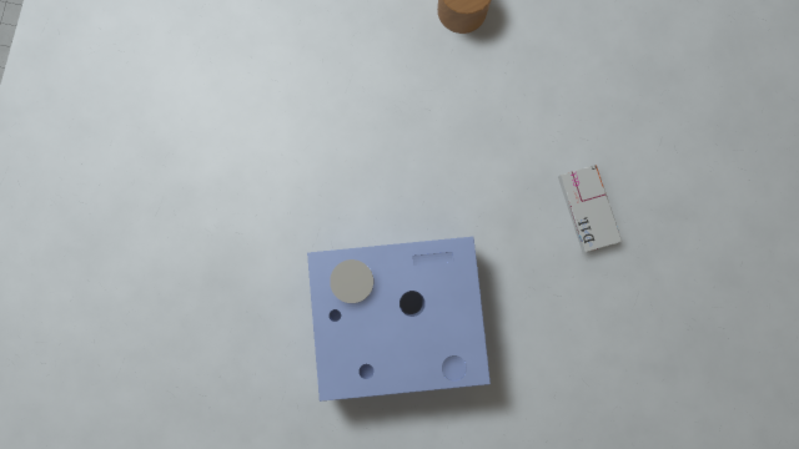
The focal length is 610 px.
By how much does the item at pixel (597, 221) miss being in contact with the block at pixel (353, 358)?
4.6 in
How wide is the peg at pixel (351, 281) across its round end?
1.7 in
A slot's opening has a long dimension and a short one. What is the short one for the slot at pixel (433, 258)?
0.4 in
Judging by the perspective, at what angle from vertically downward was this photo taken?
6°
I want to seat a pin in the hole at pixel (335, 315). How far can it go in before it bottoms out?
0.7 in
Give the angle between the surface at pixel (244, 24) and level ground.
0°
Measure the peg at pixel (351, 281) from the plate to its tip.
0.3 in
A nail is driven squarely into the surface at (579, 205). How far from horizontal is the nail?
90°
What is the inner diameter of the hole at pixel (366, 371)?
0.6 in
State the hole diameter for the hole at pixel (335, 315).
0.5 in
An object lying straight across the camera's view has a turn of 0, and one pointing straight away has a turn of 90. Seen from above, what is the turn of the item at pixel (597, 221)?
74°
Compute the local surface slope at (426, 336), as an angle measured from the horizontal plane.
0°
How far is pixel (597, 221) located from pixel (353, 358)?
11.7 in
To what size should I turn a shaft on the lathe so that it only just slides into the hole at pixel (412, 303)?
1.0 in
